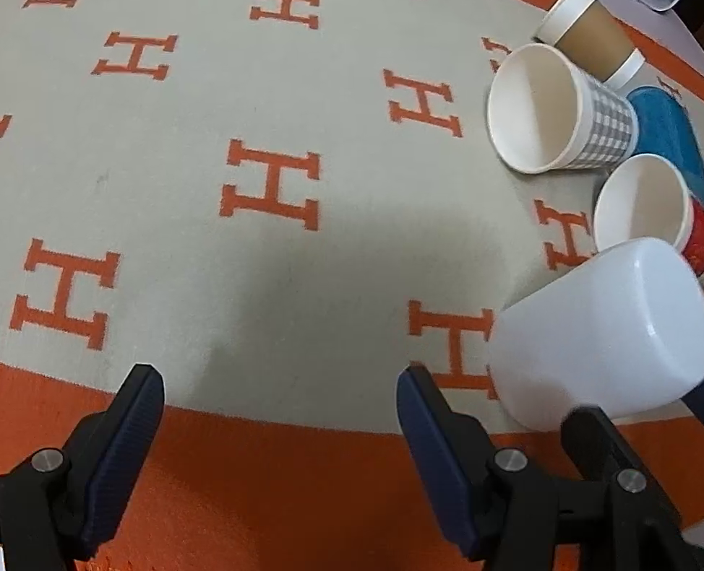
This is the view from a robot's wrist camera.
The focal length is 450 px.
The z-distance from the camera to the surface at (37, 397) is 14.8 centimetres.
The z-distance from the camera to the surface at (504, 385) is 19.9 centimetres.
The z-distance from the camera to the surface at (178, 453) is 15.9 centimetres.
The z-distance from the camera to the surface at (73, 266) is 17.1 centimetres.
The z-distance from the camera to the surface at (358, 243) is 21.2 centimetres.
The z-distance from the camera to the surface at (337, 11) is 27.6 centimetres.
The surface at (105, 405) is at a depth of 15.7 centimetres.
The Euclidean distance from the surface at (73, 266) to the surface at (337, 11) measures 24.6 centimetres.
